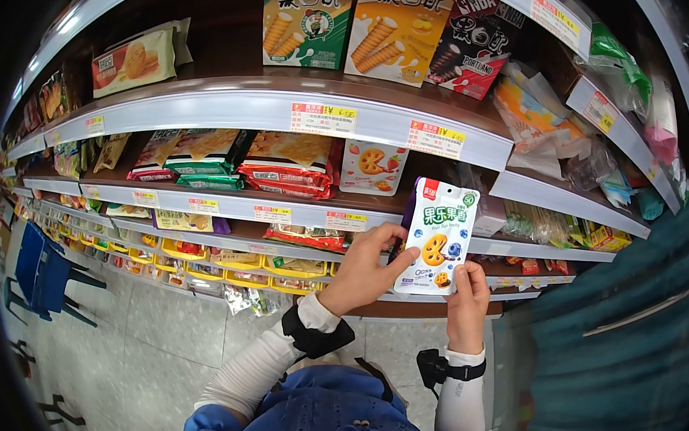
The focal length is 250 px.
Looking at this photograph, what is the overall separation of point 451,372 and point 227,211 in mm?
444

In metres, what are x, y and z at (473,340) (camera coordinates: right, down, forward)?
(0.177, 0.175, 0.278)

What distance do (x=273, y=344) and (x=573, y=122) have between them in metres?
0.566

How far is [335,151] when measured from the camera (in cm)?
36.8

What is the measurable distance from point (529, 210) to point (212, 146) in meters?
0.644

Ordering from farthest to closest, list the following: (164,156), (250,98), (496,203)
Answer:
(496,203) > (164,156) > (250,98)

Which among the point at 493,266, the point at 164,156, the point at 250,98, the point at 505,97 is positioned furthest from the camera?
the point at 493,266

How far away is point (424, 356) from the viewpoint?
30.5 centimetres

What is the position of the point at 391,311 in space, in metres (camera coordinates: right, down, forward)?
(0.260, 0.542, 1.302)

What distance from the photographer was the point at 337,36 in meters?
0.218

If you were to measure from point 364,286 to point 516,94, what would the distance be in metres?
0.320

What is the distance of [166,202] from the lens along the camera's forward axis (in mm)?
381

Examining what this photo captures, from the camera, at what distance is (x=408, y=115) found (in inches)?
9.03

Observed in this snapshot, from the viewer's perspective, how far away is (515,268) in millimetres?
701

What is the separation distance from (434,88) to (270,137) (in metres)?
0.246

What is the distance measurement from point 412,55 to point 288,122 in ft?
0.507

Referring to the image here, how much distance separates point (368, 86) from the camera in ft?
0.872

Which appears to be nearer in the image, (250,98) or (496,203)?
(250,98)

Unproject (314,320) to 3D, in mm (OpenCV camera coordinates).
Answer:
(-35, 114, 252)

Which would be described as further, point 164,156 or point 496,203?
point 496,203

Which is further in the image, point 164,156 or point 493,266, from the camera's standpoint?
point 493,266

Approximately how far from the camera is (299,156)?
33.5 cm

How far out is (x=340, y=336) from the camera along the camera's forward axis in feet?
1.002
